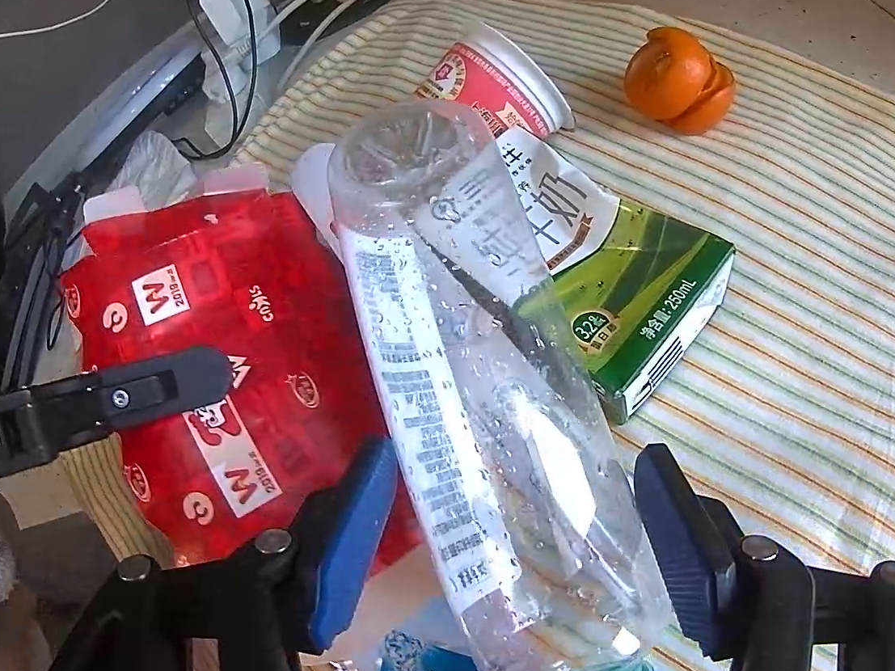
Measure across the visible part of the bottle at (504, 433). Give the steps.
Real size: about 4.5 cm
Edge pixels: (402, 469), (597, 401)
Size in the image = sqrt((597 - 402)^2 + (469 - 401)^2) = 207 px
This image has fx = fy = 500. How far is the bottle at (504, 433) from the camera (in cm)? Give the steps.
Depth = focal length * real size / size in the image = 500 * 4.5 / 207 = 10.9 cm
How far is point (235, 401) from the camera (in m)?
0.132
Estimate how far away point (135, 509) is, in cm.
21.1
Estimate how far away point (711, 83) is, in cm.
20.2
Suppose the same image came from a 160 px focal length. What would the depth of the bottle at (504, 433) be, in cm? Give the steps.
Depth = focal length * real size / size in the image = 160 * 4.5 / 207 = 3.5 cm
